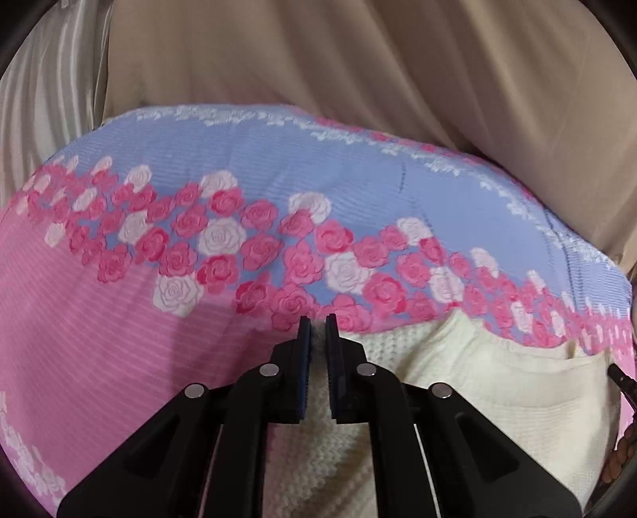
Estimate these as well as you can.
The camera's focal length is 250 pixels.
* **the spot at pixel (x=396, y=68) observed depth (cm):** 30.9
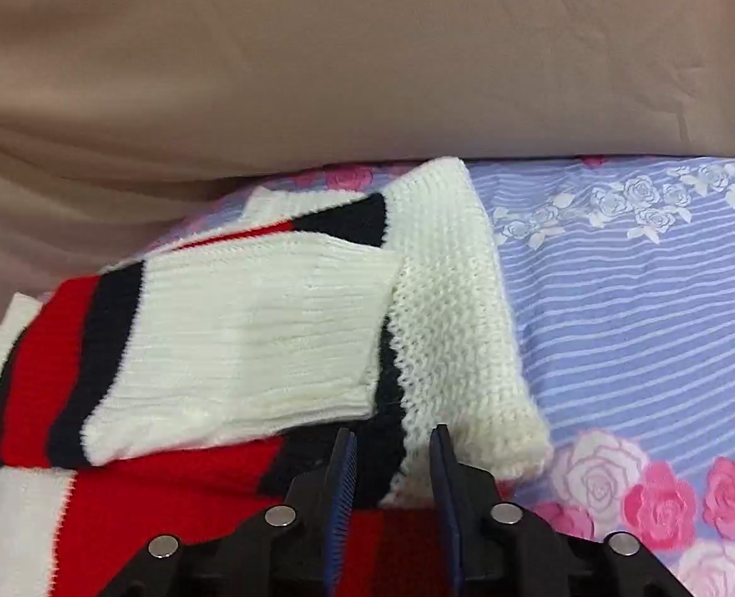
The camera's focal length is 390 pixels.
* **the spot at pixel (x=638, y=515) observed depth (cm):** 10.5
